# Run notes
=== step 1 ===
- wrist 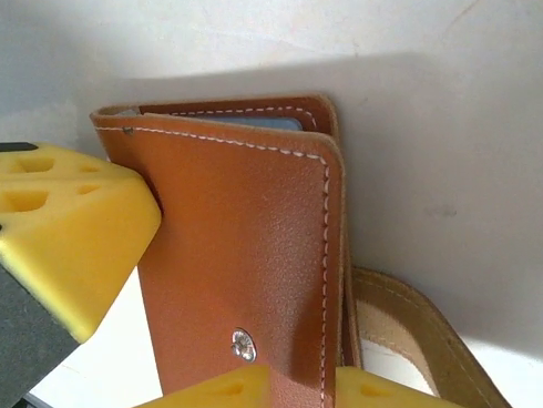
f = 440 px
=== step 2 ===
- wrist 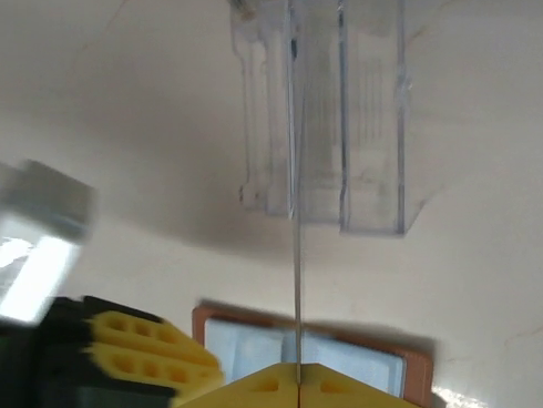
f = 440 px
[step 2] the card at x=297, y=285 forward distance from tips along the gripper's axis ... 16.0 cm.
